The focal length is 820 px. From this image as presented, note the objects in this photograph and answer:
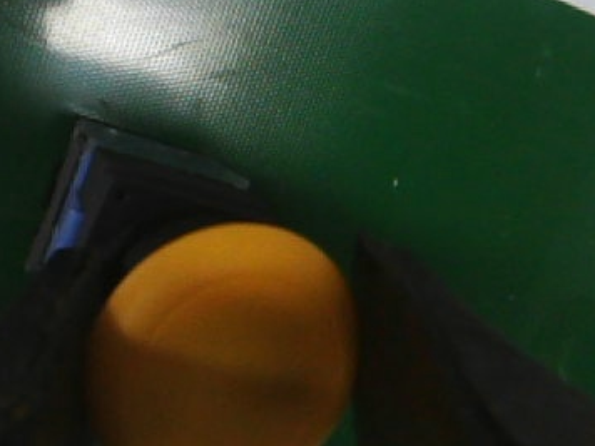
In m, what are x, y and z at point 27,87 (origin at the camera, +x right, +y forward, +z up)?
(-0.055, 0.161, 0.027)

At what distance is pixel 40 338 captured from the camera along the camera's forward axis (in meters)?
0.092

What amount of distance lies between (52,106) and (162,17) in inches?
1.16

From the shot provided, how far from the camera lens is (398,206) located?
196mm

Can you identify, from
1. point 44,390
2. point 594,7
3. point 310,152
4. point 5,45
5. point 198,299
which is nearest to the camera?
point 44,390

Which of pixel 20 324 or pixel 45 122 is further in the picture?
pixel 45 122

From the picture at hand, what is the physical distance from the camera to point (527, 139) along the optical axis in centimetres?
20.3

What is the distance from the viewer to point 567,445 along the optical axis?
76 mm

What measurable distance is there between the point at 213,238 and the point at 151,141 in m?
0.065

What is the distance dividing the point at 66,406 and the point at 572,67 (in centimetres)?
15.1

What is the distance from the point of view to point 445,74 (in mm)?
191

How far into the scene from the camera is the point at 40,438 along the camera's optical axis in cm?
8.6

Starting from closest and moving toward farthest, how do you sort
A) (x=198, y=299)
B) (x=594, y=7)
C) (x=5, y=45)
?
(x=198, y=299), (x=5, y=45), (x=594, y=7)

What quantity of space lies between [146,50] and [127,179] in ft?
0.121

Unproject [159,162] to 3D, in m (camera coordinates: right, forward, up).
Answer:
(-0.028, 0.166, 0.012)

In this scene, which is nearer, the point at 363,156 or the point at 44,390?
the point at 44,390

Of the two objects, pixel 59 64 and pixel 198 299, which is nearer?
pixel 198 299

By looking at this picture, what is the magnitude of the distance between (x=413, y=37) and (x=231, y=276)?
9.6 cm

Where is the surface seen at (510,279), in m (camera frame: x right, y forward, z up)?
(0.052, 0.212, -0.013)

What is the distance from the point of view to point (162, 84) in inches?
6.70

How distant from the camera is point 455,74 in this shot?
0.192 meters

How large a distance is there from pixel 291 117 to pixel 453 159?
42 mm

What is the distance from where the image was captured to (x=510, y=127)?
0.200 m
